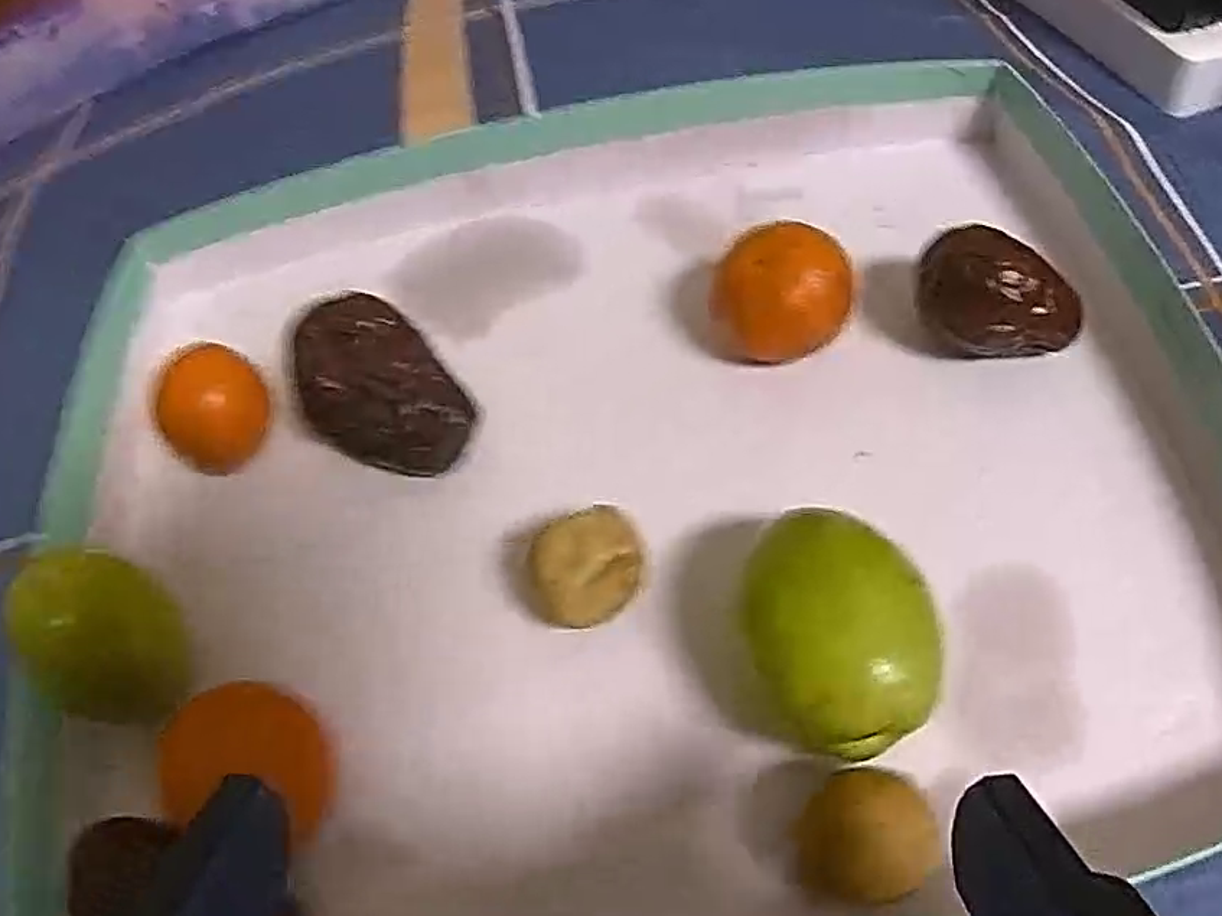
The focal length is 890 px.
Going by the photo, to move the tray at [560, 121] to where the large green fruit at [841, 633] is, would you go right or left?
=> Right.
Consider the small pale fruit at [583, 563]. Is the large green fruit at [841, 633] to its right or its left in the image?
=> Right.
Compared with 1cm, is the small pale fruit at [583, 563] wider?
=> Yes.
